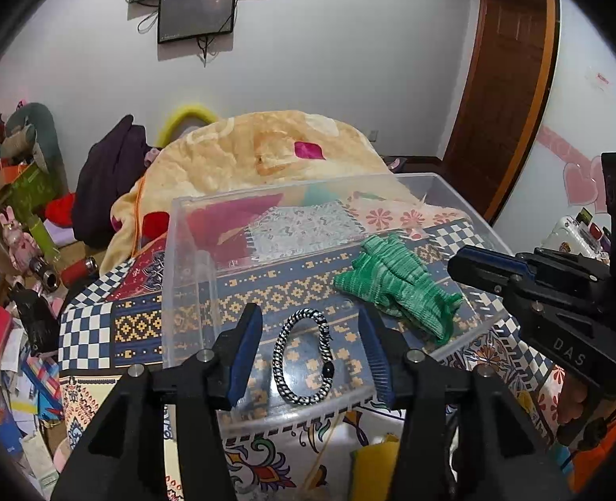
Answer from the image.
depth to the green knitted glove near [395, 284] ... 0.19 m.
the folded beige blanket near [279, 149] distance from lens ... 0.62 m.
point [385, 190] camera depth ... 0.23 m.
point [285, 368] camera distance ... 0.16 m.
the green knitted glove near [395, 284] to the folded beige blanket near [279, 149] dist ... 0.55 m.
